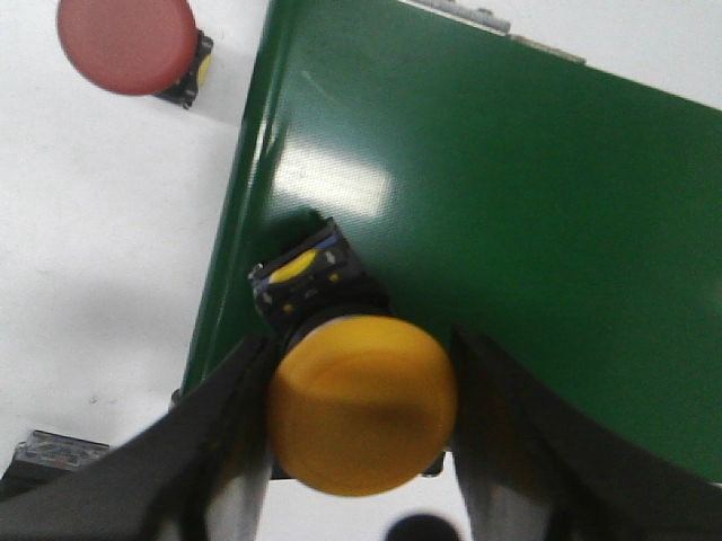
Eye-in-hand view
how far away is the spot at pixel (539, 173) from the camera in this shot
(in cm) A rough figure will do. about 20cm
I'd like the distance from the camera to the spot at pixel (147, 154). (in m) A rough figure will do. about 0.24m
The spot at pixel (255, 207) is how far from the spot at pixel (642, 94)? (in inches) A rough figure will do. about 6in
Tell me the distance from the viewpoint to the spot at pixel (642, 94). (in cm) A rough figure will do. about 21cm
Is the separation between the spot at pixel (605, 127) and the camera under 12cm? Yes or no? no
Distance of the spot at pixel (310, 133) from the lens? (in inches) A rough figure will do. about 7in
